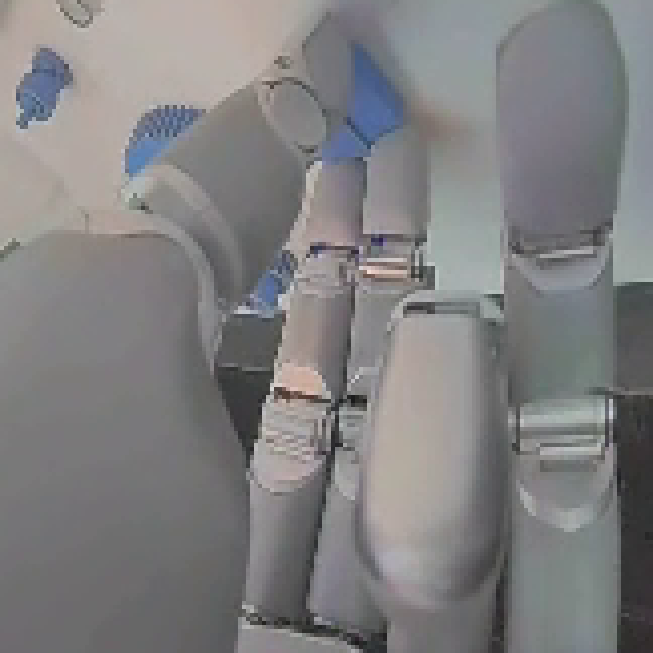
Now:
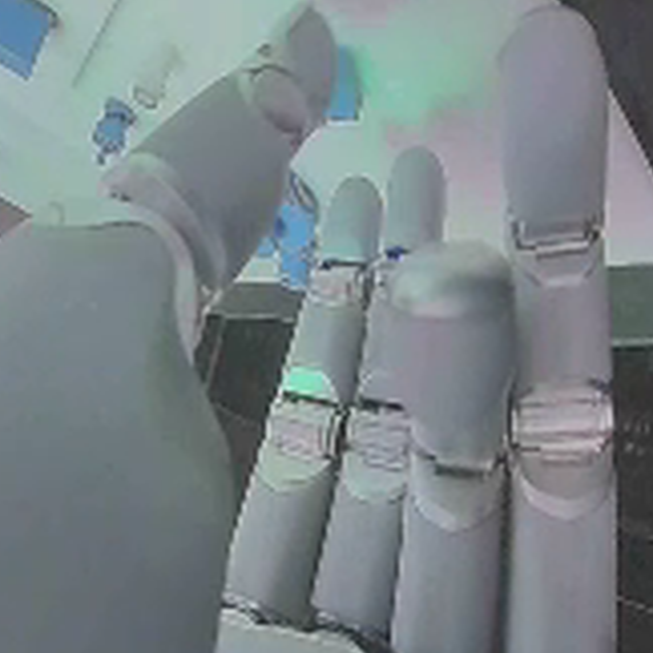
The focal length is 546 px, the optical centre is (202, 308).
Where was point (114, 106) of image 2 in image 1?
[46, 58]
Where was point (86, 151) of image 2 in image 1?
[8, 121]
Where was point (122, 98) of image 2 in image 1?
[54, 39]
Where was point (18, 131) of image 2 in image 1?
out of view
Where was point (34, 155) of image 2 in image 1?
out of view
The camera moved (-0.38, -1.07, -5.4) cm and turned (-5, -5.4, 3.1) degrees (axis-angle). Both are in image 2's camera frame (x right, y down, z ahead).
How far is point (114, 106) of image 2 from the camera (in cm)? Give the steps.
In image 1: (46, 58)
Lens distortion: too large to triangulate
Depth by eye: about 21.6 cm
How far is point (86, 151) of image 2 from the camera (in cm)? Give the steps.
In image 1: (8, 121)
Lens distortion: too large to triangulate
Depth by eye: about 27.5 cm
